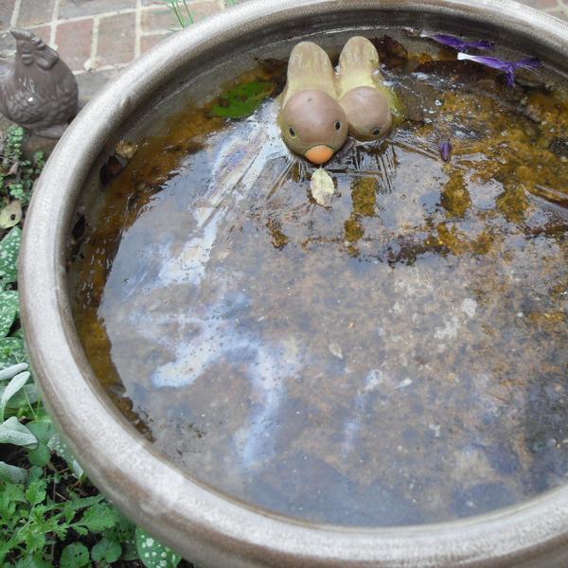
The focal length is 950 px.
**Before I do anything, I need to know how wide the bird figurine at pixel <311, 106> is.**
roughly 3.9 cm

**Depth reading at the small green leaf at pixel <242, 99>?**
The depth is 68.1 cm.

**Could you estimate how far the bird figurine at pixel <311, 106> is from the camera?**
That's 62.1 cm.

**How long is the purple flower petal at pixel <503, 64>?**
My estimate is 5.8 cm.

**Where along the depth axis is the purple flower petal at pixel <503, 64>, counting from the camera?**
Looks like 67.3 cm.

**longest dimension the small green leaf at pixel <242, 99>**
Looks like 4.9 cm.

